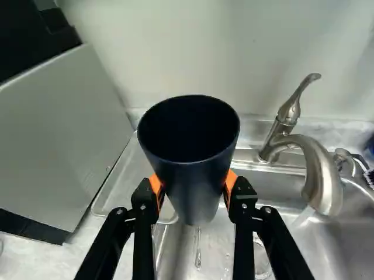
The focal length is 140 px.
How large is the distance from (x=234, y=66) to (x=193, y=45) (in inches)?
4.72

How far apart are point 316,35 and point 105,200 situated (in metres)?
0.67

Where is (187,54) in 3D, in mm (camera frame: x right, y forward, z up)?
(-16, 375, 247)

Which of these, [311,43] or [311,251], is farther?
[311,251]

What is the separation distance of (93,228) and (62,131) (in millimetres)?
252

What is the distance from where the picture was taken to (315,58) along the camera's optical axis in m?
0.33

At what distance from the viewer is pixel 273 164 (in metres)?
0.44

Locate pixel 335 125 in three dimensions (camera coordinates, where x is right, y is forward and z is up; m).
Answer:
(0.446, 0.430, 0.065)

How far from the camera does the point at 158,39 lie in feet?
1.19

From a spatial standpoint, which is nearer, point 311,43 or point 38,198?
point 38,198

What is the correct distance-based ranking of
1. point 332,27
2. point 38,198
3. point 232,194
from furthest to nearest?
1. point 332,27
2. point 38,198
3. point 232,194

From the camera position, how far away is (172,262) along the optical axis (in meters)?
0.41

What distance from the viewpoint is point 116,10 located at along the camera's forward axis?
1.071 ft

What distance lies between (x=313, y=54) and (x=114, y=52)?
0.52m

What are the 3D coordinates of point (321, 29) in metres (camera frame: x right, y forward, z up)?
(0.279, 0.291, 0.255)

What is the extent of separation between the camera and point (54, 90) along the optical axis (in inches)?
10.26

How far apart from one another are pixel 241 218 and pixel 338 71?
474 millimetres

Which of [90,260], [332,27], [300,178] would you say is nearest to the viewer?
[90,260]

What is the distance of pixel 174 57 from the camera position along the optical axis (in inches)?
15.15

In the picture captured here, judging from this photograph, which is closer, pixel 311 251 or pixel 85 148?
pixel 85 148

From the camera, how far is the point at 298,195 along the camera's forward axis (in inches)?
19.40

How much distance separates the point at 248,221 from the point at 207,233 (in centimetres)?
48.6

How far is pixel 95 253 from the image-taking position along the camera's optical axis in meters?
0.09
